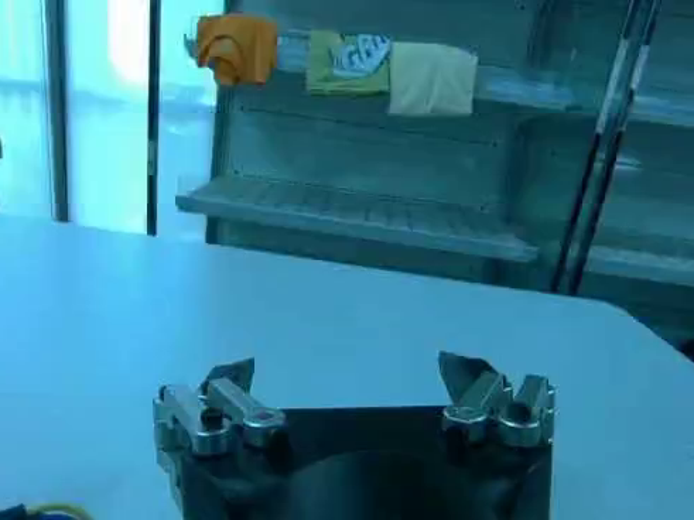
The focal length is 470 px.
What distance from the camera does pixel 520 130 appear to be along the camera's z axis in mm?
1444

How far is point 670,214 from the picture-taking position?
1524mm

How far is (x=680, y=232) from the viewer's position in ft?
5.05

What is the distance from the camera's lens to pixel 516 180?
1493 millimetres

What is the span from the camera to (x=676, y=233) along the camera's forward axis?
1.54m

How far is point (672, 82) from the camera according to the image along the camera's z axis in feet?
4.70

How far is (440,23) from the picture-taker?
1.41 meters

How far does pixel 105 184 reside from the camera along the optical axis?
5.833ft
